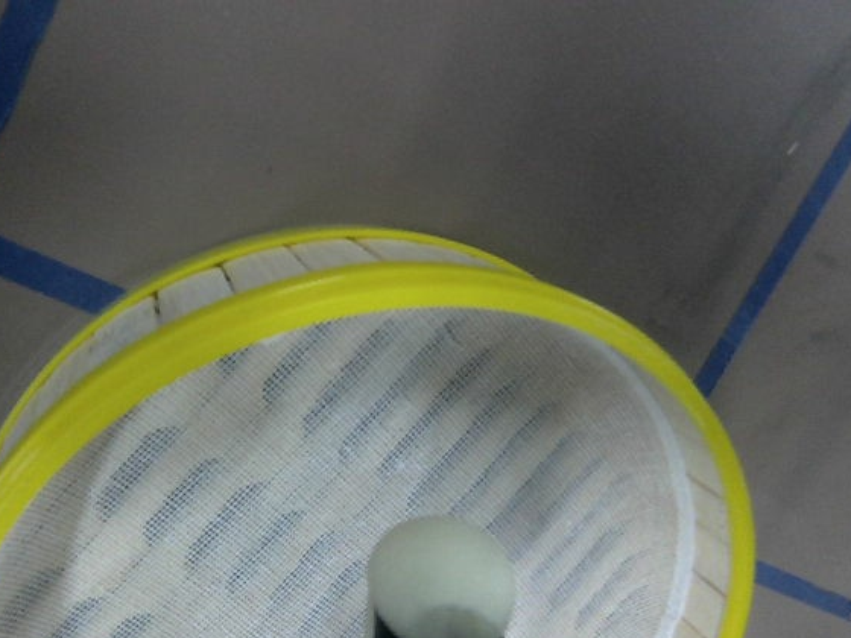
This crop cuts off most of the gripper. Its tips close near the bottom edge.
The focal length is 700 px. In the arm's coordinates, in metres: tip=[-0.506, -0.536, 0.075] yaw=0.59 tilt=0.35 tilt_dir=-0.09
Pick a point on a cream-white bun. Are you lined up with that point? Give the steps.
Cream-white bun: at (442, 574)
Going straight down, the gripper lands at: (366, 506)
Error right in the image ≈ -0.003 m
Error up in the image ≈ 0.022 m, after correcting for the viewing angle (in raw pixels, the point is below the landing spot)
Image right, in the arm's axes = (cos(yaw), sin(yaw)) = (cos(0.59), sin(0.59)) = (0.831, 0.556)
Image up, in the arm's axes = (-sin(yaw), cos(yaw)) = (-0.556, 0.831)
Move = error right × image right + error up × image up = -0.003 × (0.831, 0.556) + 0.022 × (-0.556, 0.831) = (-0.015, 0.017) m
Goal = tip + move = (-0.506, -0.536) + (-0.015, 0.017) = (-0.521, -0.519) m
Length of the move = √((-0.015)² + 0.017²) = 0.023 m
Lined up (within 0.02 m)? 0.023 ≥ 0.02, so no
